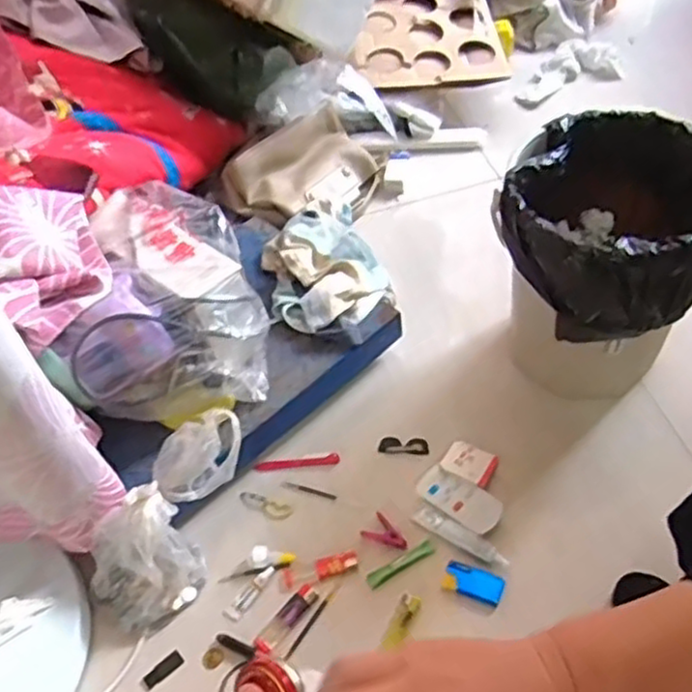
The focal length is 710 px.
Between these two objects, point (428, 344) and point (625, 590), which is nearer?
point (625, 590)

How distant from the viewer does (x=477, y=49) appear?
132.1 centimetres

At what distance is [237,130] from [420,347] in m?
0.50

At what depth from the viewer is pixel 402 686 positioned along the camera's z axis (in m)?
0.30

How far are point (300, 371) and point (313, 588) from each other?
258mm

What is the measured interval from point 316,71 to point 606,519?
829mm

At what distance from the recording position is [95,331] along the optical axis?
0.76 m

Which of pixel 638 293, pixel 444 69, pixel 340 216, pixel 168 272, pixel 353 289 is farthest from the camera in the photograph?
pixel 444 69

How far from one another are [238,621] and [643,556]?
0.44 meters

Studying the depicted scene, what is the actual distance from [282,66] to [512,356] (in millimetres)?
596

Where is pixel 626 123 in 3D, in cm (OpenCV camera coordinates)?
(32.4, -25.5, 82.5)

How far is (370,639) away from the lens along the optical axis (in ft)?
2.40

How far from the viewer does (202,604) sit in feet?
2.54

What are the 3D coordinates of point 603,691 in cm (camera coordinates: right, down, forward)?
(12.1, 16.2, 31.7)

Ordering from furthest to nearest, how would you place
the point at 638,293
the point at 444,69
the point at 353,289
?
the point at 444,69 > the point at 353,289 > the point at 638,293

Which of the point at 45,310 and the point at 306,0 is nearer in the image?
the point at 45,310

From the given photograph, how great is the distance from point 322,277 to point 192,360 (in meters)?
0.22

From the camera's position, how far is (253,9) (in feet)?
3.27

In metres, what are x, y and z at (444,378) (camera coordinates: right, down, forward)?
(0.131, 0.044, 0.938)

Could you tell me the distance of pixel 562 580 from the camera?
0.75m

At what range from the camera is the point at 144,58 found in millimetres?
1117

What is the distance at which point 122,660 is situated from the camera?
749 mm
